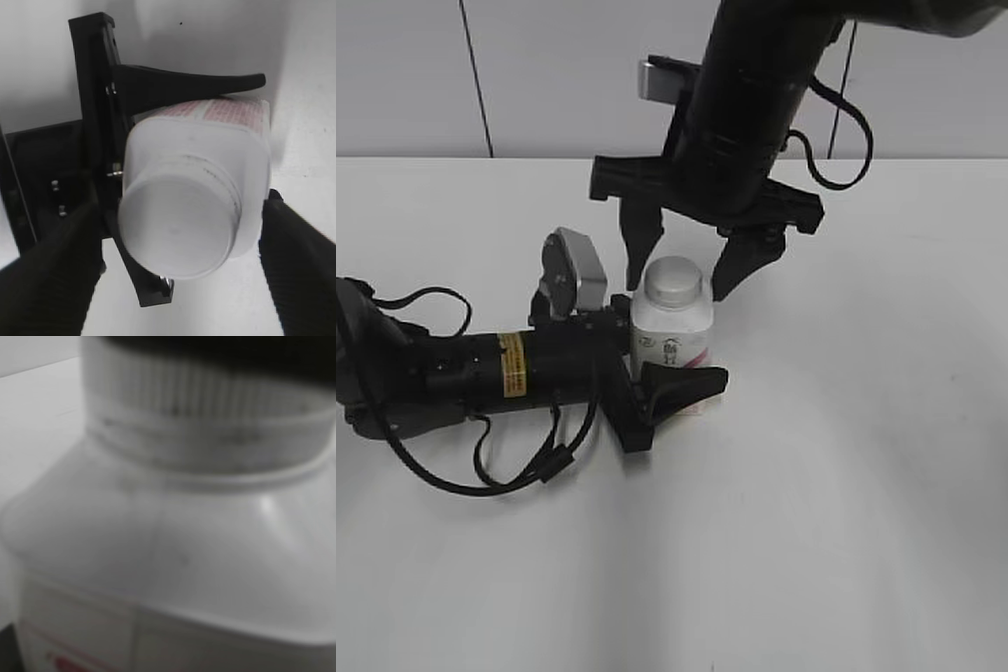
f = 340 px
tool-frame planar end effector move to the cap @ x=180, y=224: Left 0.00 meters and up 0.01 meters
